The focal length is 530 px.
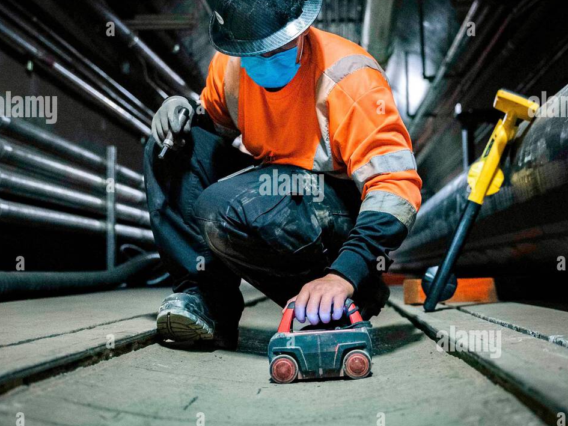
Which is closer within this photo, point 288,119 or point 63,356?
point 63,356

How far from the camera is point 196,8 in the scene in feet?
15.4

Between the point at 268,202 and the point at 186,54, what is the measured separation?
4.31m

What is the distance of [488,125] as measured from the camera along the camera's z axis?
5.78m

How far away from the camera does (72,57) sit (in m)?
4.35

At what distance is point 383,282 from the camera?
1.78m

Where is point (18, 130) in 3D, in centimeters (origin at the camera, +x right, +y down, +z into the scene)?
(-179, -55, 363)

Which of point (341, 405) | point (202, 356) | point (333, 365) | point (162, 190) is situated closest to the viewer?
point (341, 405)

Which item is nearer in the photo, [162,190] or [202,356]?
[202,356]

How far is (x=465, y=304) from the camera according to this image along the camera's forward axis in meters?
2.50

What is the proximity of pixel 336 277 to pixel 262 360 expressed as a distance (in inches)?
17.7

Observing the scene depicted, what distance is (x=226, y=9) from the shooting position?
1557 mm

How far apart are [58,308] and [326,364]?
5.98ft

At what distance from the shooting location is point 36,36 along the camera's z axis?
3.93m

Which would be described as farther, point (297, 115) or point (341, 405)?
point (297, 115)

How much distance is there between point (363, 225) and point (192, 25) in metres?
3.54

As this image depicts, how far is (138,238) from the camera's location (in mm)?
5329

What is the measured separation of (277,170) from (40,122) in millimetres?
3238

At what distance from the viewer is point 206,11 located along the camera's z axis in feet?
15.8

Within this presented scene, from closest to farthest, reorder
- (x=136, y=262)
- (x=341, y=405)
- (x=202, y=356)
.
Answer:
(x=341, y=405) → (x=202, y=356) → (x=136, y=262)

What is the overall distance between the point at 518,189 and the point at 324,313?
4.27 ft

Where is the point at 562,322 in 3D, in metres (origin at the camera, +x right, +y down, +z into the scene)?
(0.86, 0.34, 1.64)

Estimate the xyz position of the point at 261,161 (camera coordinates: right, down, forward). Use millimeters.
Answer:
(-75, -174, 1819)
